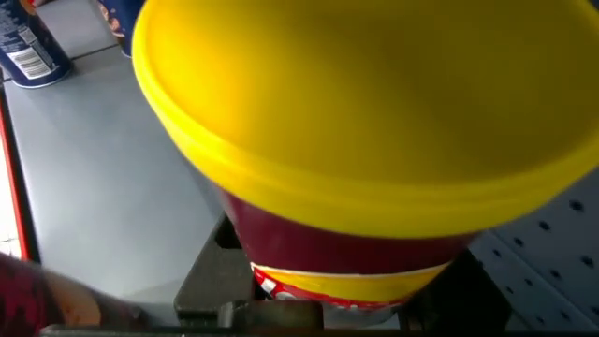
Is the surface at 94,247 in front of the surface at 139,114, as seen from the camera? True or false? true
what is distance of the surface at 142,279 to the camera 238 mm
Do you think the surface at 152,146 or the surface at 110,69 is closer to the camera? the surface at 152,146
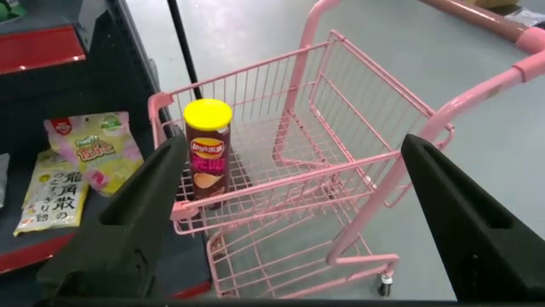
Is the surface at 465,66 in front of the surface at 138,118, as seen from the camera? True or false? false
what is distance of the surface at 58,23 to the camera 353 mm
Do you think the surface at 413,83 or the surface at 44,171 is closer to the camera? the surface at 44,171
